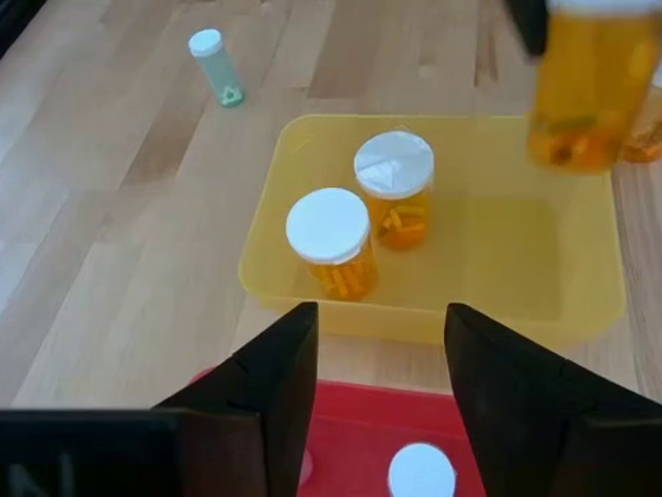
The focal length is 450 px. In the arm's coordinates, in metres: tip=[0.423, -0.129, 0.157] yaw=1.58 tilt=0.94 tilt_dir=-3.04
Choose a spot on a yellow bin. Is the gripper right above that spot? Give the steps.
Yellow bin: pixel (544, 312)
Where the gripper would land: (396, 451)
Gap right in the image ~ 0.093 m
Gap up in the image ~ 0.073 m
Image right, in the arm's axes = (cos(yaw), sin(yaw)) = (cos(1.58), sin(1.58)) = (-0.009, 1.000)
Image up, in the arm's axes = (-sin(yaw), cos(yaw)) = (-1.000, -0.009)
Move = gap right * image right + gap up * image up = 0.093 * (-0.009, 1.000) + 0.073 * (-1.000, -0.009) = (-0.074, 0.092) m
Target = tip + move = (0.423, -0.129) + (-0.074, 0.092) = (0.349, -0.037) m
Distance to move = sqrt((-0.074)**2 + 0.092**2) = 0.118 m
Lined up (within 0.02 m)? 0.118 >= 0.02, so no
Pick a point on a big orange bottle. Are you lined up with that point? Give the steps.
Big orange bottle: pixel (593, 87)
Where the gripper would land: (396, 451)
Gap right in the image ~ 0.079 m
Gap up in the image ~ 0.089 m
Image right, in the arm's axes = (cos(yaw), sin(yaw)) = (cos(1.58), sin(1.58)) = (-0.009, 1.000)
Image up, in the arm's axes = (-sin(yaw), cos(yaw)) = (-1.000, -0.009)
Move = gap right * image right + gap up * image up = 0.079 * (-0.009, 1.000) + 0.089 * (-1.000, -0.009) = (-0.090, 0.078) m
Target = tip + move = (0.423, -0.129) + (-0.090, 0.078) = (0.333, -0.051) m
Distance to move = sqrt((-0.090)**2 + 0.078**2) = 0.119 m
Lined up (within 0.02 m)? 0.119 >= 0.02, so no
